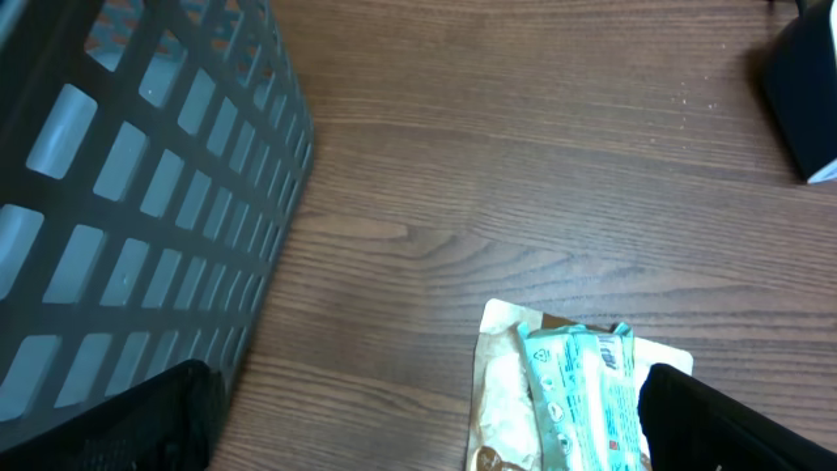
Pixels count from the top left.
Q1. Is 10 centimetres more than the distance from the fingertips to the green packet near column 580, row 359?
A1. No.

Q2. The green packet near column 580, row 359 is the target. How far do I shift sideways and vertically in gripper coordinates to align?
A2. Right: 10.8 centimetres / down: 12.7 centimetres.

